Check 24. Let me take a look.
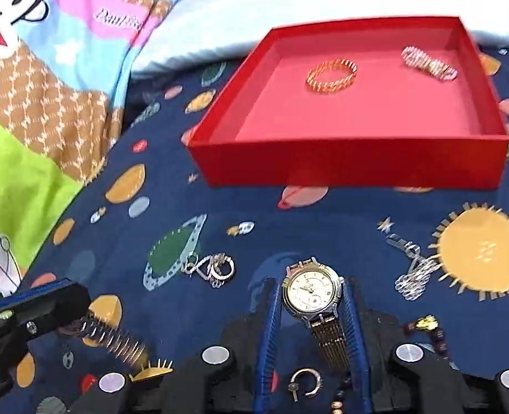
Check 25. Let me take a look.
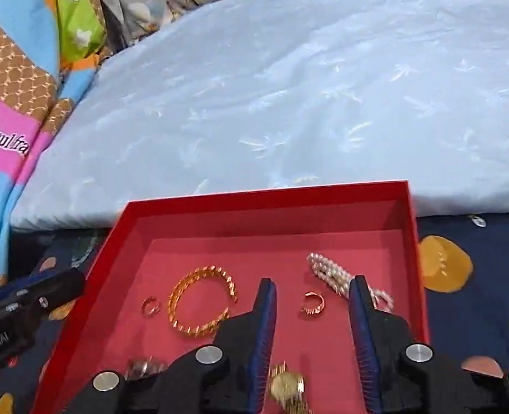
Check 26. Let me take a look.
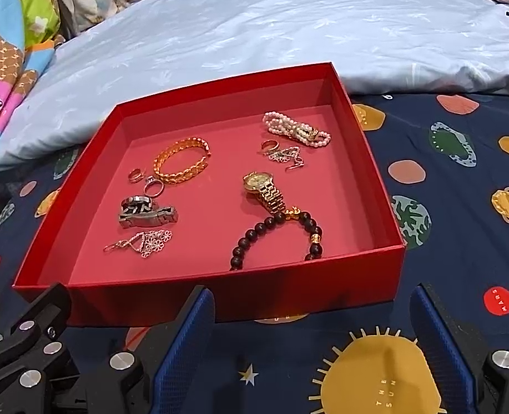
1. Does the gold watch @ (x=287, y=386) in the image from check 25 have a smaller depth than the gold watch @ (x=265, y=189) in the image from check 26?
yes
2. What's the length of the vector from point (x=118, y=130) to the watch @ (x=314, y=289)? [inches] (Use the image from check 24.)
18.3 inches
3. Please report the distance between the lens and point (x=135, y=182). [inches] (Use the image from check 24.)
14.0 inches
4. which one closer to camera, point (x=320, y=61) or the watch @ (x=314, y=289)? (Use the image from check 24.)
the watch @ (x=314, y=289)
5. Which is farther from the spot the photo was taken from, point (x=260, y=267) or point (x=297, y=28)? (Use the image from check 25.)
point (x=297, y=28)
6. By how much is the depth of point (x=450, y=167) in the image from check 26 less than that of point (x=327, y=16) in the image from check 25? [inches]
13.9 inches
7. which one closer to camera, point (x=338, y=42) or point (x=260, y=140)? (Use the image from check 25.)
point (x=260, y=140)
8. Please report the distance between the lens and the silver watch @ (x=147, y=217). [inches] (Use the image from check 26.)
10.4 inches
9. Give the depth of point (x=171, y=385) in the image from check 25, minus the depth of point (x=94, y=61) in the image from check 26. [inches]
-20.0 inches
